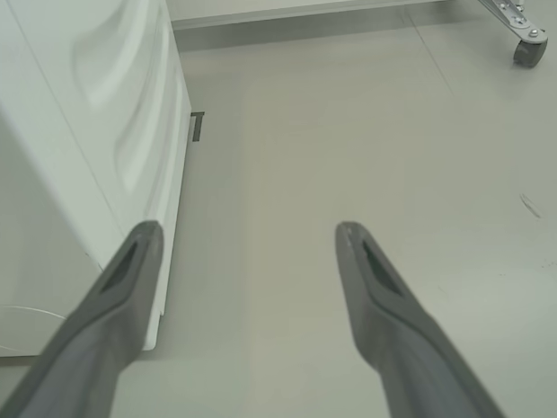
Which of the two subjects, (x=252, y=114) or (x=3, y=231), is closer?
(x=3, y=231)

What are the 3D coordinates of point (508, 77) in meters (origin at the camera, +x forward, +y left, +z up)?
(0.827, -0.394, 0.227)

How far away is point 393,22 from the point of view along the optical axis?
3.332 ft

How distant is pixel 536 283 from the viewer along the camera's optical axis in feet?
1.719

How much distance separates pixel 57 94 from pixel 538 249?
544 mm

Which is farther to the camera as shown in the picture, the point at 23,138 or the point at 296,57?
the point at 296,57

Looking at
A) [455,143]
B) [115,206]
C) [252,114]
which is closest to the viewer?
[115,206]

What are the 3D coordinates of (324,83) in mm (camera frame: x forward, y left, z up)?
(861, -79, 236)

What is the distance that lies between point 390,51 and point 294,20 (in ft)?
0.895

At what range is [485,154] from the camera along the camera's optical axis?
0.689m

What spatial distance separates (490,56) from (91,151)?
0.809m

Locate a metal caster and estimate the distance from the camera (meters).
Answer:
[527, 47], 0.829 meters

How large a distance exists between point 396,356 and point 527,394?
441 millimetres

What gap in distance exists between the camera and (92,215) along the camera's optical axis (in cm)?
32.2

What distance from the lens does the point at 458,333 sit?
1.582 feet

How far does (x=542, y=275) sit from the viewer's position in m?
0.531

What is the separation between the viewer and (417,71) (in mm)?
866

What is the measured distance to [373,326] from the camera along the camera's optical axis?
0.089m
